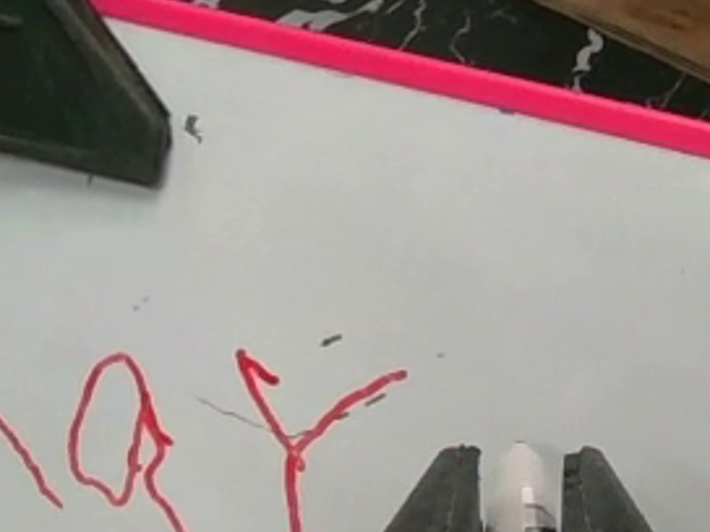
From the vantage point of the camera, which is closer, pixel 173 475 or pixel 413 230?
pixel 413 230

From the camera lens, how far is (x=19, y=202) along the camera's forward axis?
233 millimetres

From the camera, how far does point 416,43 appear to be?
48.3cm

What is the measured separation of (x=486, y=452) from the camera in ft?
0.65

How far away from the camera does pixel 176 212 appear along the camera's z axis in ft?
0.72

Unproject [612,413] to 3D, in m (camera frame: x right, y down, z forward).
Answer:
(0.044, 0.025, 0.190)

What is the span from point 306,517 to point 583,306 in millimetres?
66

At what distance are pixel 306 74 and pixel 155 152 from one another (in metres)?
0.03

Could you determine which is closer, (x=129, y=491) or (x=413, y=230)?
(x=413, y=230)

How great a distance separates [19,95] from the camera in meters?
0.22

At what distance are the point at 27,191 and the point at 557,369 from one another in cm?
10.9

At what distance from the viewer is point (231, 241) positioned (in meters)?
0.21

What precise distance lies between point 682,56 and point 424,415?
0.900ft

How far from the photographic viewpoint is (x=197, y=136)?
0.711 feet

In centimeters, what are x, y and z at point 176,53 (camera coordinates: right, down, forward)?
(-3.2, -3.9, 21.7)

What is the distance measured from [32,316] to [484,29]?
0.955 feet

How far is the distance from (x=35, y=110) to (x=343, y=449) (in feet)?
0.28

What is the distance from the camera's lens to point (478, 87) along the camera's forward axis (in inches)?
7.64

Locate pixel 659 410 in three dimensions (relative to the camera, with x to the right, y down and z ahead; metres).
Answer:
(0.052, 0.025, 0.188)

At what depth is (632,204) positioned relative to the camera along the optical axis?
18.7 centimetres
